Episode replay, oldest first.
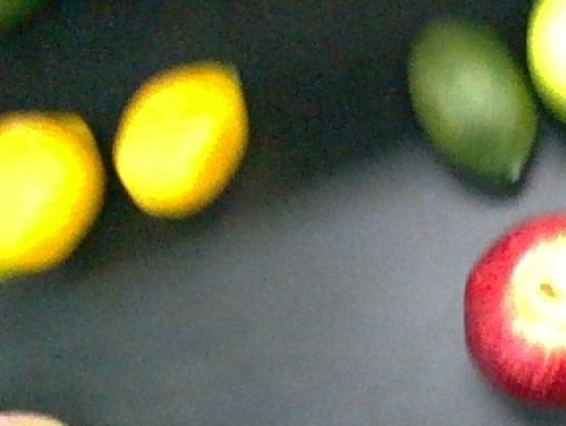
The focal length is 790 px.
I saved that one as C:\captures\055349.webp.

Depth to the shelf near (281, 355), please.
393 mm
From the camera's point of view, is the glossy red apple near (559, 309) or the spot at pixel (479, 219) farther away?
The spot at pixel (479, 219)
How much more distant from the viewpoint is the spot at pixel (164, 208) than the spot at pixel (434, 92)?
65 mm
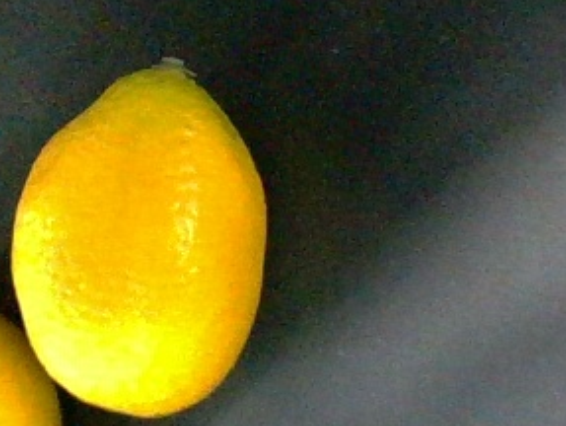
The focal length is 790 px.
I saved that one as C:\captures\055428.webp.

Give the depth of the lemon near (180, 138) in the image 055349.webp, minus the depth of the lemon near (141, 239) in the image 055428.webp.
242 mm
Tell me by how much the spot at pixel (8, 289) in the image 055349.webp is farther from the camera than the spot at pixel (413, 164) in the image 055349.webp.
63 mm
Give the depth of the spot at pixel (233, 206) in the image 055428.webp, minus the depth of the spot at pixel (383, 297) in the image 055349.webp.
-198 mm
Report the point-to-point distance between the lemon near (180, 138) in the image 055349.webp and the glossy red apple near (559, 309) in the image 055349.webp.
212 mm
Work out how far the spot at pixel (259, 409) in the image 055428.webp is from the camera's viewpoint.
222 mm
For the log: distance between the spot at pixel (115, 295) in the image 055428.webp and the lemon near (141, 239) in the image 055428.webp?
13 mm
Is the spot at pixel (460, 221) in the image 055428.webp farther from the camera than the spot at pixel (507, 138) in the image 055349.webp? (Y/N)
N
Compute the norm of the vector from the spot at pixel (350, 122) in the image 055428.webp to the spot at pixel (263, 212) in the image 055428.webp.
34 mm
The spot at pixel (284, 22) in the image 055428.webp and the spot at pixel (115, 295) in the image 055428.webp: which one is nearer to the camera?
The spot at pixel (115, 295) in the image 055428.webp
